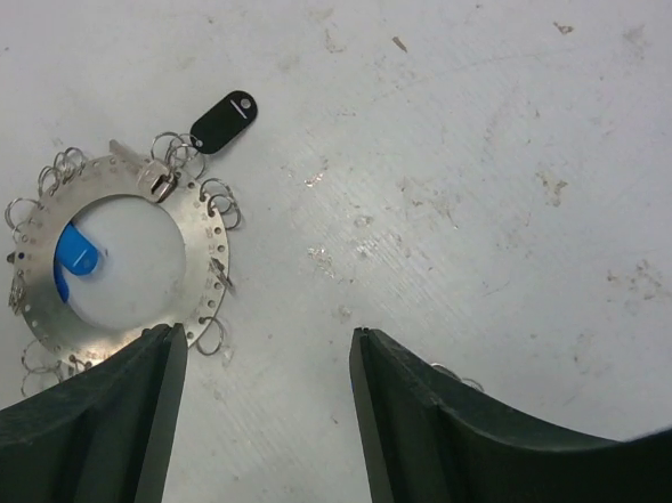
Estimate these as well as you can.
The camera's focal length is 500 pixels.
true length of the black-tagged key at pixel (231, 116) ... 0.048m
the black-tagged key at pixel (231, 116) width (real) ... 0.022m
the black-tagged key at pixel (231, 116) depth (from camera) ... 0.304m
